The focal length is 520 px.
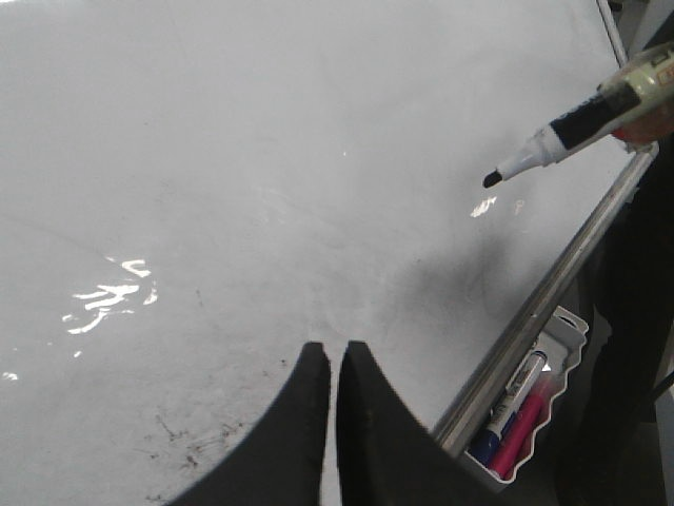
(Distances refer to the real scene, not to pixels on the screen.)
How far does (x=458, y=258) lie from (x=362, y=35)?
132mm

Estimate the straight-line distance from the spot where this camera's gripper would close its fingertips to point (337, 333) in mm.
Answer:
109

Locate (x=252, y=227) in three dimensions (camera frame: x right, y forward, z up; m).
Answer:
(-0.034, 0.203, 0.002)

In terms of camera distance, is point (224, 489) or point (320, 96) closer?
point (224, 489)

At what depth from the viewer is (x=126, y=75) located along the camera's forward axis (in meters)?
0.18

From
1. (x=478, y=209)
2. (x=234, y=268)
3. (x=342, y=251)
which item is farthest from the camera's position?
(x=478, y=209)

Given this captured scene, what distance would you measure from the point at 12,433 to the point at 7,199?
6.4 cm

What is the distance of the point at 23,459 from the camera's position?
0.14 meters

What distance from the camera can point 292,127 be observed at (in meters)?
0.22

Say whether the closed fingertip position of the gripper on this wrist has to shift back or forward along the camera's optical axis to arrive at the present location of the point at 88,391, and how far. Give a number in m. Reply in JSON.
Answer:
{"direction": "forward", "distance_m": 0.040}

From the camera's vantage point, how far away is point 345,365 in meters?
0.10

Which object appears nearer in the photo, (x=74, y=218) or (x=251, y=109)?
(x=74, y=218)

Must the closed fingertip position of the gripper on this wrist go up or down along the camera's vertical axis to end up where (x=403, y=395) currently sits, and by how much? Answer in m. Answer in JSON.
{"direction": "down", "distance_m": 0.045}

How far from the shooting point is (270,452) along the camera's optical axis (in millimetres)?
71

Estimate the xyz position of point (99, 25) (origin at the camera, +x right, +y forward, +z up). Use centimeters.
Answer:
(-7.9, 17.3, 6.8)

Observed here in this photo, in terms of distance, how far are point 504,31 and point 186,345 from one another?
316 millimetres

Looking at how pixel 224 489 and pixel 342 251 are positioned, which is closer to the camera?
pixel 224 489

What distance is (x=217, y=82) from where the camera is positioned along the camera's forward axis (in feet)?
0.66

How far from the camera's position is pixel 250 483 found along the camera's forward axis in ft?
0.21

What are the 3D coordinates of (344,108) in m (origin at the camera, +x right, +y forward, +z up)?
(0.003, 0.248, 0.059)

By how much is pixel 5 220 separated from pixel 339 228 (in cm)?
12.9

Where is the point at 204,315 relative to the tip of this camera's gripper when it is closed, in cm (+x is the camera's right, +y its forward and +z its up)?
(-4.7, 6.8, 0.3)

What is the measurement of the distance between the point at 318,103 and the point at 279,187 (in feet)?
0.15

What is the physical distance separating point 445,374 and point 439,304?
3.6 centimetres

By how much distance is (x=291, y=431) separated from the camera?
7.7 centimetres

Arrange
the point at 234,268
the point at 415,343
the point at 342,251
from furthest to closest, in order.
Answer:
1. the point at 415,343
2. the point at 342,251
3. the point at 234,268

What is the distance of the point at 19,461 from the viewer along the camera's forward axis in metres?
0.14
